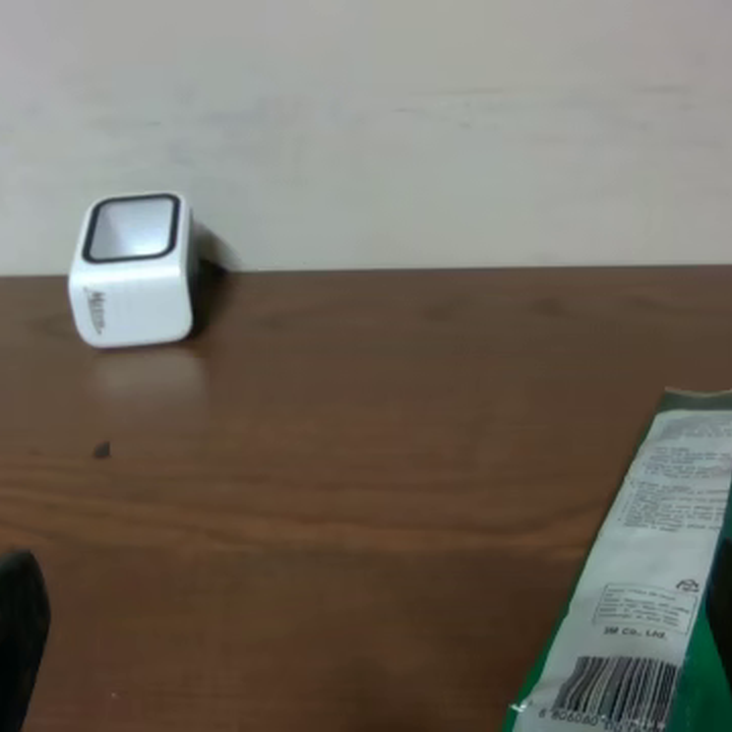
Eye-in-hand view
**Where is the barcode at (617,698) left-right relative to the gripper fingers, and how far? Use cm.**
Right: 8 centimeters

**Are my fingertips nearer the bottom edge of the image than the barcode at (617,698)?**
No

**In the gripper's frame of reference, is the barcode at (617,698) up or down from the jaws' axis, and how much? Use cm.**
Down: 12 centimeters

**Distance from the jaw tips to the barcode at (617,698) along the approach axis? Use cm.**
Around 8 centimeters

